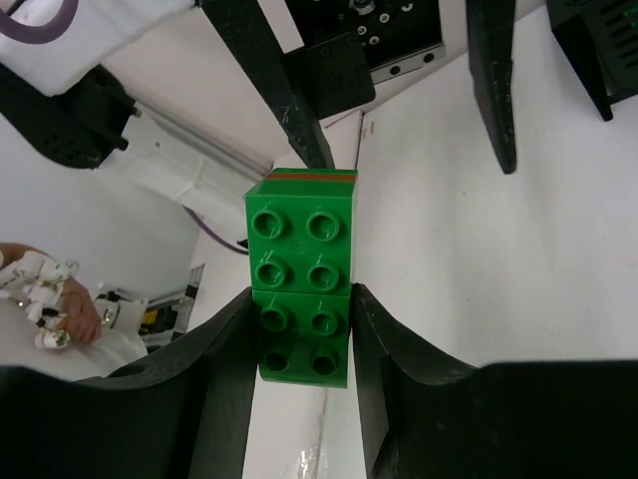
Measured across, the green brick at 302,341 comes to 2.9 cm.
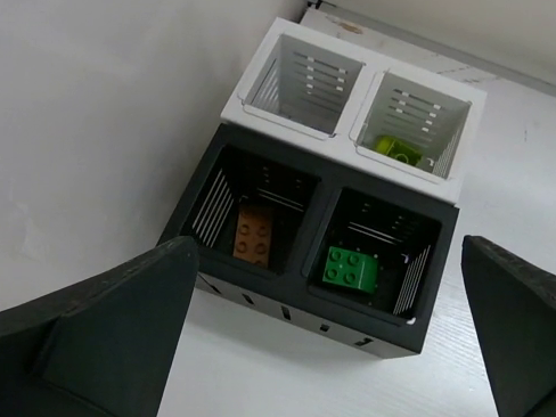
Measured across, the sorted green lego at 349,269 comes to 3.0 cm.
